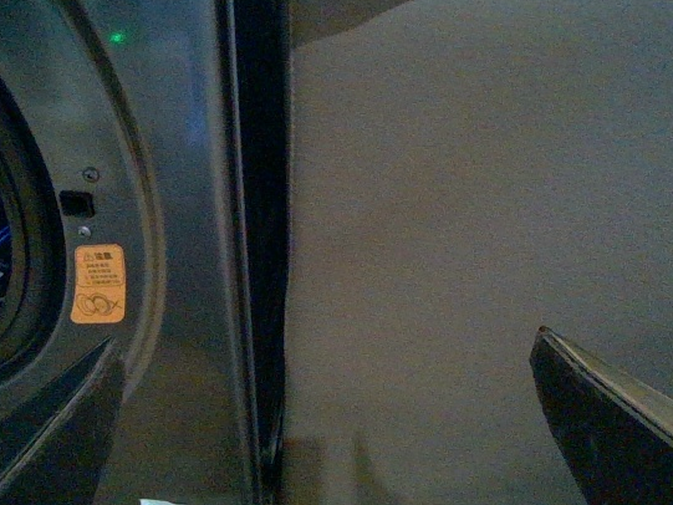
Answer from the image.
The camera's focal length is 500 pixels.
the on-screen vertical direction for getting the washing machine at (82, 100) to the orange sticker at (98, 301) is down
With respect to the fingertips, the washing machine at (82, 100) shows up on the left side of the frame.
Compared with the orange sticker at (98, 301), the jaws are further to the right in the image.
